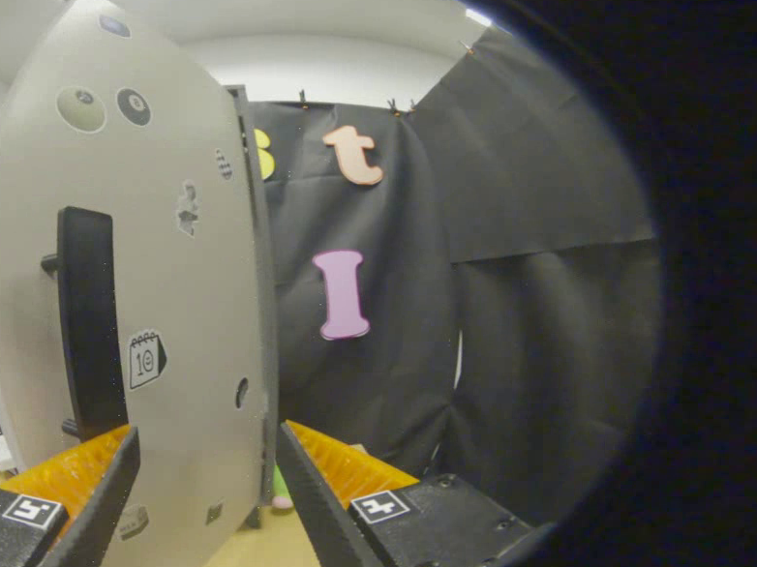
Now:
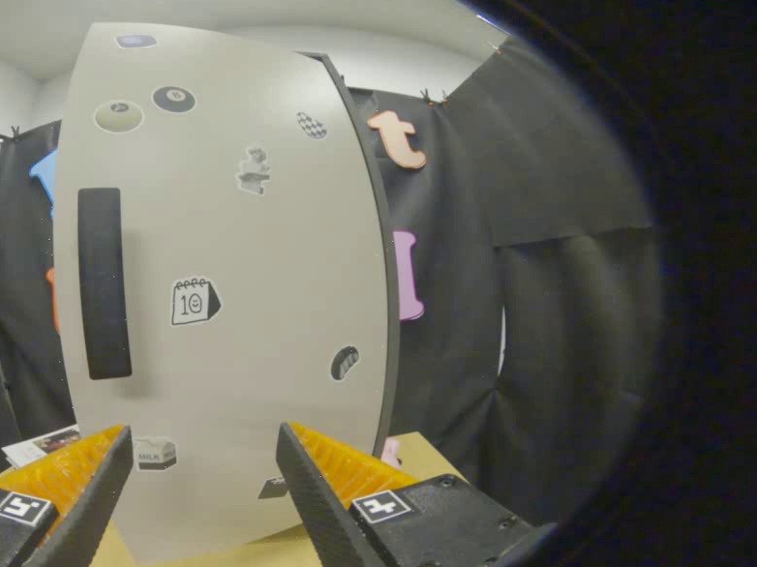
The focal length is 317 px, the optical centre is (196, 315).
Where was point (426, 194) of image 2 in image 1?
[380, 211]
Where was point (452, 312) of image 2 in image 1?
[404, 328]
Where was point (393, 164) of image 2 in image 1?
[346, 181]
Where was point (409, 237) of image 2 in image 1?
[355, 256]
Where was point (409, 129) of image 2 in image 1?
[368, 143]
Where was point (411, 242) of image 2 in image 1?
[358, 261]
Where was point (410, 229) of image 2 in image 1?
[357, 248]
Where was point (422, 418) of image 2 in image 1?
[371, 432]
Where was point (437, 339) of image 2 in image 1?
[387, 355]
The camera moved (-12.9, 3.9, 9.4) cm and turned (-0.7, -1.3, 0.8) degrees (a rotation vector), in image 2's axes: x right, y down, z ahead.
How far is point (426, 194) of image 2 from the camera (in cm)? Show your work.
Match in image 1: (380, 211)
Lens distortion: too large to triangulate
Depth ≈ 75.9 cm
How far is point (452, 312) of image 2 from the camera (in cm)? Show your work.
Match in image 1: (404, 328)
Lens distortion: too large to triangulate
Depth ≈ 78.6 cm
